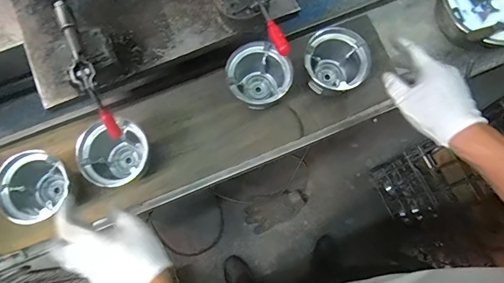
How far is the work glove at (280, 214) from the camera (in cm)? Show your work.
Opposite edges: (246, 223), (305, 194)
Real size ≈ 24.0 cm
Size in pixels = √((305 − 246)² + (223 − 194)²) = 66 px
Focal length ≈ 370 px
Depth = focal length × real size / size in pixels = 370 × 24.0 / 66 = 134.5 cm
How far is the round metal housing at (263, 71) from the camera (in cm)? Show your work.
Opposite edges: (224, 71), (293, 71)
Real size ≈ 10.6 cm
Size in pixels = 293 − 224 = 69 px
Depth = focal length × real size / size in pixels = 370 × 10.6 / 69 = 56.8 cm
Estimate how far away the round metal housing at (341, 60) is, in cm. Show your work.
Opposite edges: (303, 60), (371, 60)
Real size ≈ 10.4 cm
Size in pixels = 371 − 303 = 68 px
Depth = focal length × real size / size in pixels = 370 × 10.4 / 68 = 56.6 cm
